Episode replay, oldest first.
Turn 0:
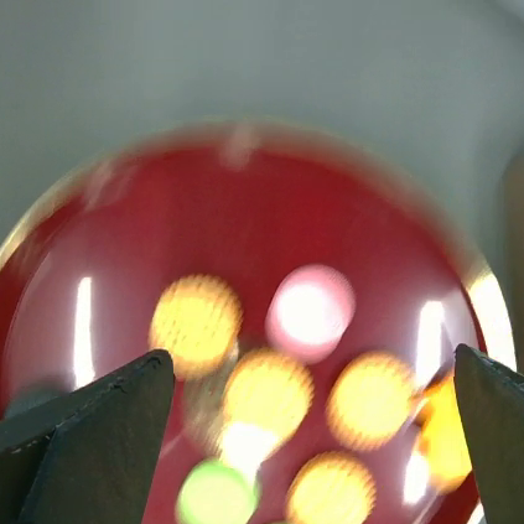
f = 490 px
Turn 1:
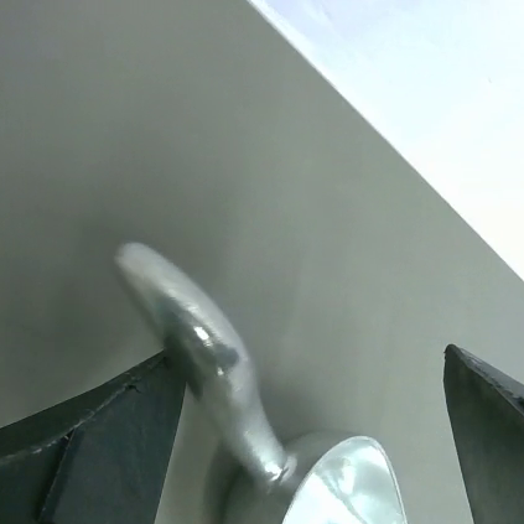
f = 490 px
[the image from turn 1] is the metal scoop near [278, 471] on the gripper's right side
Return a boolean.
false

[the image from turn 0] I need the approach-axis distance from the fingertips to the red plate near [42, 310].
The red plate near [42, 310] is 0.089 meters ahead.

